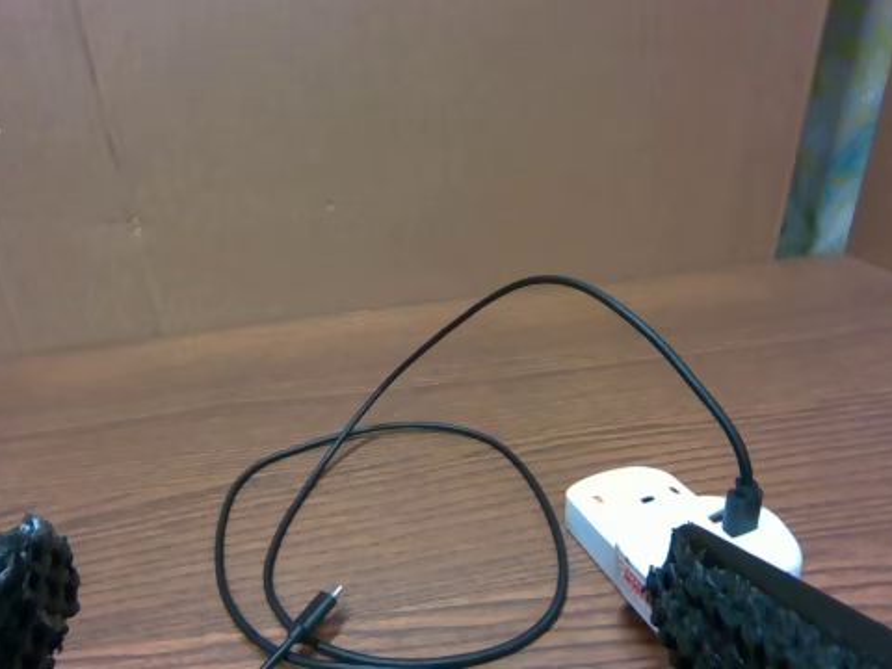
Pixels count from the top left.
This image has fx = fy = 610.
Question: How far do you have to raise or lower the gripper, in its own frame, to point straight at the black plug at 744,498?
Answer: down 8.7 cm

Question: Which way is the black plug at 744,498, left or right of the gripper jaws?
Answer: right

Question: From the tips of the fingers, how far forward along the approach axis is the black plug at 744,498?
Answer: 11.6 cm

